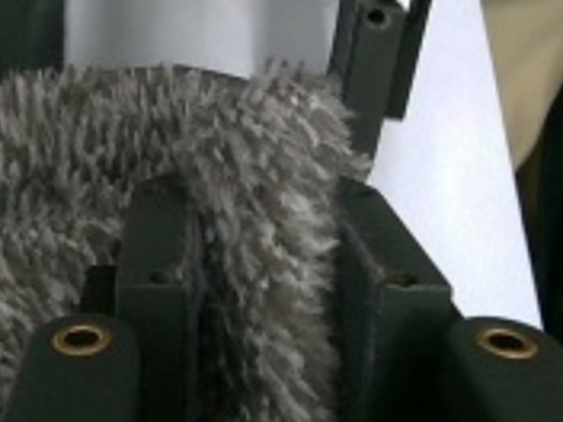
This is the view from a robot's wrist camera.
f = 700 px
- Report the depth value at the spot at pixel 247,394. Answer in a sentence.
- The depth of the spot at pixel 247,394 is 8 cm.
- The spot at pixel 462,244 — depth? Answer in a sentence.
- From where the picture was taken, the spot at pixel 462,244 is about 16 cm away.
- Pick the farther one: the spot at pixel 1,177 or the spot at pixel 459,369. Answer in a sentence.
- Ranking the spot at pixel 1,177 and the spot at pixel 459,369 by depth, the farther comes out as the spot at pixel 1,177.
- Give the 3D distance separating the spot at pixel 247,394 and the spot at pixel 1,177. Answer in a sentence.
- Measured in 3D, the distance from the spot at pixel 247,394 to the spot at pixel 1,177 is 5 cm.
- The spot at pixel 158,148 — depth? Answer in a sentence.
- The spot at pixel 158,148 has a depth from the camera of 10 cm.
